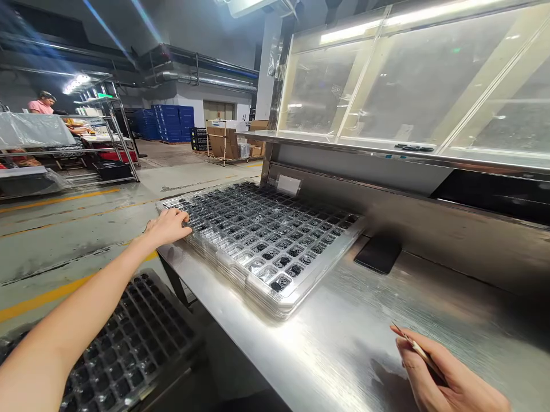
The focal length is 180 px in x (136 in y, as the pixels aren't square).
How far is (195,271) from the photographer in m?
0.420

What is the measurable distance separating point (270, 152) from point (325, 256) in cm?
53.2

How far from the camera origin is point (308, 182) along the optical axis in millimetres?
698

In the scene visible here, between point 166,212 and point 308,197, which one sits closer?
point 166,212

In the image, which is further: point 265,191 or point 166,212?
point 265,191

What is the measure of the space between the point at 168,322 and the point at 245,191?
0.707 meters

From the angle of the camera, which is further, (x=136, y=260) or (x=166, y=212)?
(x=166, y=212)

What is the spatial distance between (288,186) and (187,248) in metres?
0.482

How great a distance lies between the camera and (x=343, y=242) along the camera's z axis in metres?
0.513

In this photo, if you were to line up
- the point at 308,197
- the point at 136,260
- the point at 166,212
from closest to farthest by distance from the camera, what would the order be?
the point at 136,260, the point at 166,212, the point at 308,197

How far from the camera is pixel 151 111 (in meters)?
5.664

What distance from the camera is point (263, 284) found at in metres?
0.356

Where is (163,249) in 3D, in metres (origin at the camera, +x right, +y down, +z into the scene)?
(-0.326, 0.169, 0.474)

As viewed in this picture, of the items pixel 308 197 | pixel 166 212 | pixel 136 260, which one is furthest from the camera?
pixel 308 197

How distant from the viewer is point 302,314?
1.222 ft

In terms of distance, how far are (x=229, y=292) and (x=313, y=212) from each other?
0.405m

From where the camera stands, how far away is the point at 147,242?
344 millimetres

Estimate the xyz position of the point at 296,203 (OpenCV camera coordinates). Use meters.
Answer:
(0.072, -0.014, 0.675)

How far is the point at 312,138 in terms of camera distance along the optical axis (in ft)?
1.974

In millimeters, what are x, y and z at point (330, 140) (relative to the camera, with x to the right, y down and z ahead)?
(157, -256, 557)

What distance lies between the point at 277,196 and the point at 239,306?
0.482 m

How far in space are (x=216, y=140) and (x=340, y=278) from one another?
4.097 meters

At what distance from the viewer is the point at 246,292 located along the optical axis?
396mm
